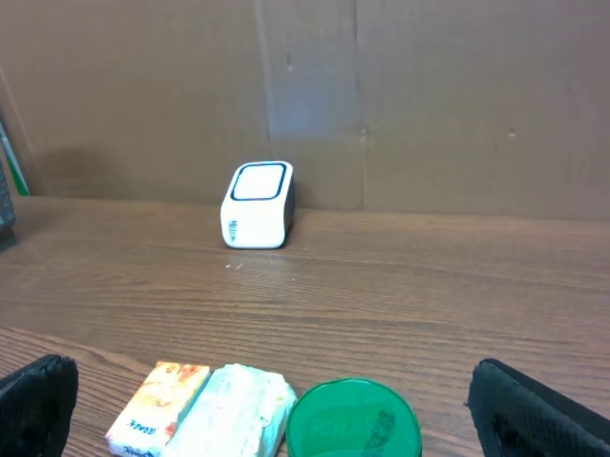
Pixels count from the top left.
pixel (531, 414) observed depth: 7.6 cm
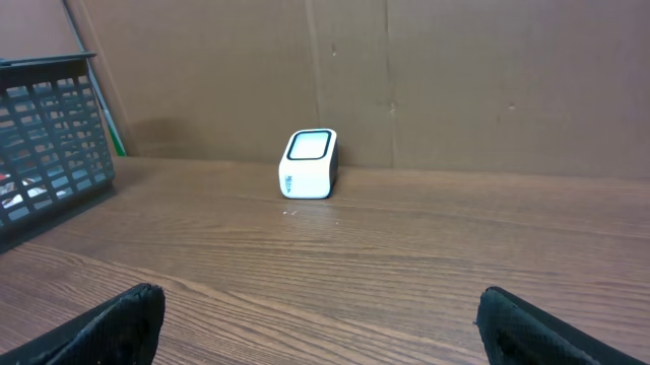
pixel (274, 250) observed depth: 44.2 cm
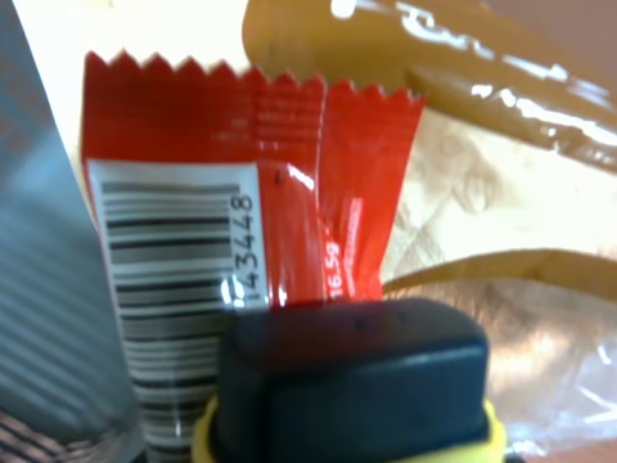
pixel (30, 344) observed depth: 39.4 cm
